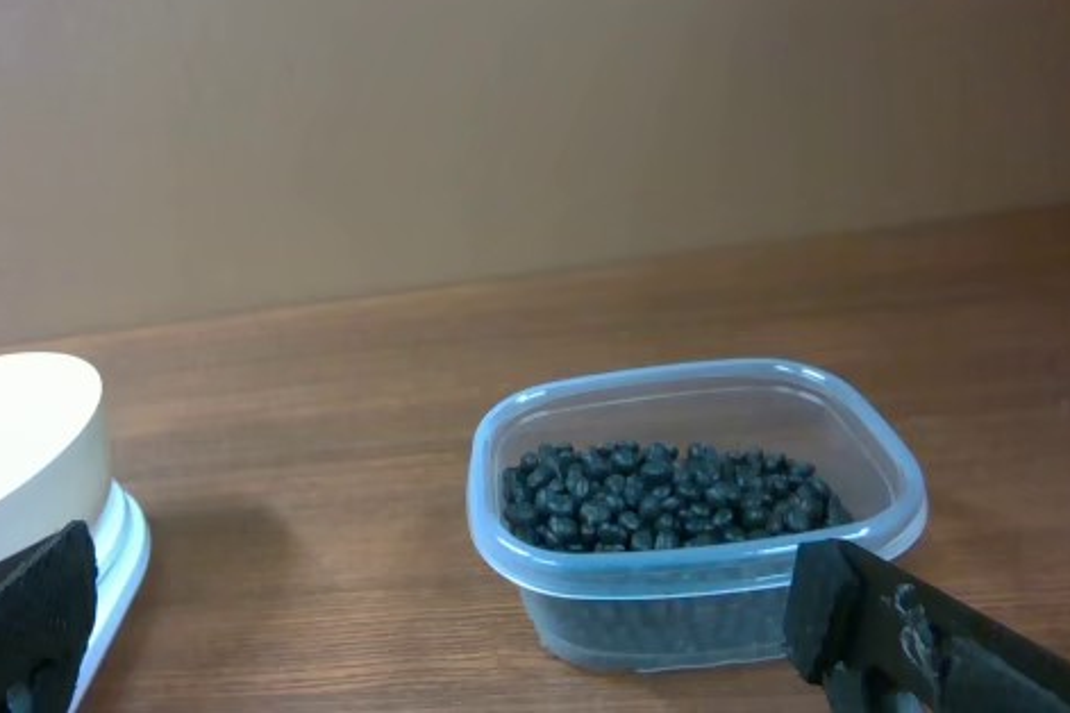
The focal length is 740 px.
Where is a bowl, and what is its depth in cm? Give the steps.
Location: (675, 609)
Edges: (473, 539), (922, 491)
Size in the image = √((922 - 473)² + (539 - 491)²) = 452 px
Physical size ≈ 15.1 cm
Distance from the camera = focal length × physical size / size in the image = 740 × 15.1 / 452 = 24.7 cm
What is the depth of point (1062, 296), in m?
0.467
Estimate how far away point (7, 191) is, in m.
0.615
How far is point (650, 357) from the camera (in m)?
0.482
